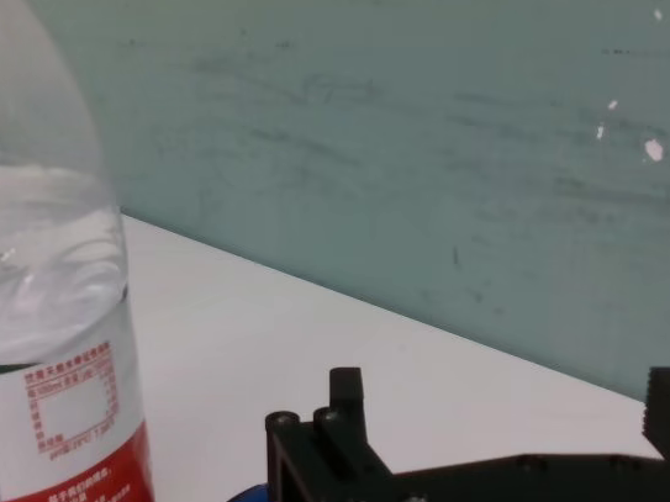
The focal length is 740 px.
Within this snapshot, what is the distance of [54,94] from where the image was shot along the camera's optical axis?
0.16 meters

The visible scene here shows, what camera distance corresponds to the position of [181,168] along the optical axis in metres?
0.63

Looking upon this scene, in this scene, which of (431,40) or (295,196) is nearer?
(431,40)

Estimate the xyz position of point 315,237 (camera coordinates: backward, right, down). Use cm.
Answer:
(-52.3, -1.4, -1.0)

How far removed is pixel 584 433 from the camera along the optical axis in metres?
0.34

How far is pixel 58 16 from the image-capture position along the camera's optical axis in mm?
712

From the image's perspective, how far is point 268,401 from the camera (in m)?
0.38

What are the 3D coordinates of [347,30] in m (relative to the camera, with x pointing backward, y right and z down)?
(-0.453, 0.007, -0.132)

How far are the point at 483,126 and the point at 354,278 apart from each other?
0.15 metres

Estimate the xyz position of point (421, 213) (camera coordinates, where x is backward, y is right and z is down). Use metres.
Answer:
(-0.446, 0.051, -0.022)

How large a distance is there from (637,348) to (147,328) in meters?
0.28

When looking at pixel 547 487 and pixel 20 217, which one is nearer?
pixel 547 487

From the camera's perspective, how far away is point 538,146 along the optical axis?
0.38m

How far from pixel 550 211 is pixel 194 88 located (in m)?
0.31

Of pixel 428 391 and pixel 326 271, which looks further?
pixel 326 271

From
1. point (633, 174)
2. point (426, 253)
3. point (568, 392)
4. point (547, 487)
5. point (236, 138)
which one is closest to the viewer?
point (547, 487)

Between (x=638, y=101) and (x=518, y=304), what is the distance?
125 mm

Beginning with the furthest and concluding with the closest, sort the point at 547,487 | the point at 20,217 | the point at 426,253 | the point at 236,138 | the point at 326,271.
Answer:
the point at 236,138, the point at 326,271, the point at 426,253, the point at 20,217, the point at 547,487

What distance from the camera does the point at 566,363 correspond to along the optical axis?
1.308ft

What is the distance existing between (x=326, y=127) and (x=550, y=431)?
23.9 centimetres

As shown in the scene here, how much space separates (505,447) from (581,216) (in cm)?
12.0

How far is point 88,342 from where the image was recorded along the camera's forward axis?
0.17 meters

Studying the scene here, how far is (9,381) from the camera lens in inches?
6.16
